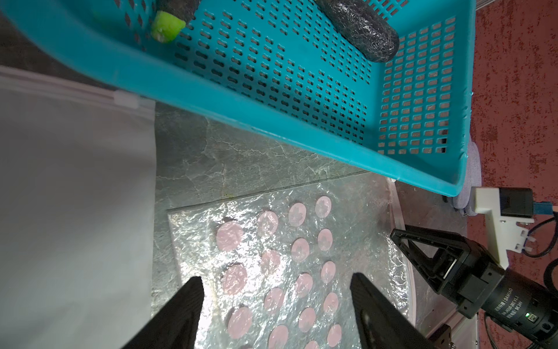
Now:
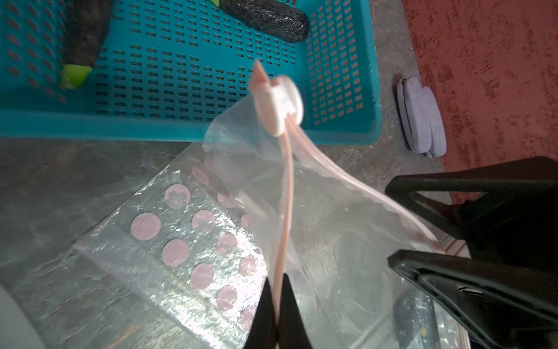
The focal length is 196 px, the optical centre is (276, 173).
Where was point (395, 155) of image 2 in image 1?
[433, 204]
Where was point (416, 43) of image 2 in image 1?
hidden
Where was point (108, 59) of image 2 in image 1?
[197, 19]
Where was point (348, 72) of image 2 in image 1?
[434, 110]
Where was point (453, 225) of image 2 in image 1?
moved
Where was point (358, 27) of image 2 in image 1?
[459, 68]
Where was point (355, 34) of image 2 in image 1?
[453, 73]
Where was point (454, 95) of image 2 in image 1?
[494, 157]
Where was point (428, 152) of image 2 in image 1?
[462, 209]
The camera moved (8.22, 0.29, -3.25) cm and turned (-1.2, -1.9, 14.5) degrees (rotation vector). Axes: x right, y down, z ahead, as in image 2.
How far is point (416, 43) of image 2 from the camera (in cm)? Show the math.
Same point in image 1: hidden, so can't triangulate
Depth by eye ≈ 57.2 cm
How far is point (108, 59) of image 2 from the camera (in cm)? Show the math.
Same point in image 1: (197, 19)
Lens distortion: small, but non-square pixels can throw off triangulation
Depth by eye ≈ 20.4 cm
